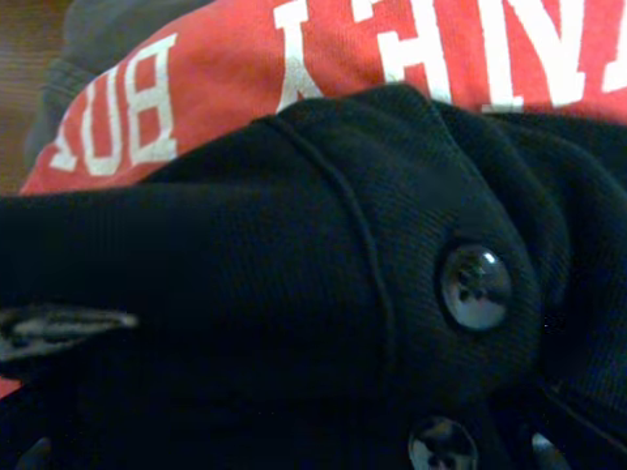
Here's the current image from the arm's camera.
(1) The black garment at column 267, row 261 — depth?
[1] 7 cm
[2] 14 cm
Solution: 1
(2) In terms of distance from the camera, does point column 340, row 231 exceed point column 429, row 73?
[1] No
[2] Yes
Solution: 1
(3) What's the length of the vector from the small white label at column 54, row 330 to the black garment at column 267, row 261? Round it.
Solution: 4 cm.
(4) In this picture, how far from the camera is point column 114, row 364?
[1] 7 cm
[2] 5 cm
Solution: 1
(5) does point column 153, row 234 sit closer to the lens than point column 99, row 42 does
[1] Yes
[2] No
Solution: 1
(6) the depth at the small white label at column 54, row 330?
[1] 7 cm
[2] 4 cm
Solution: 1
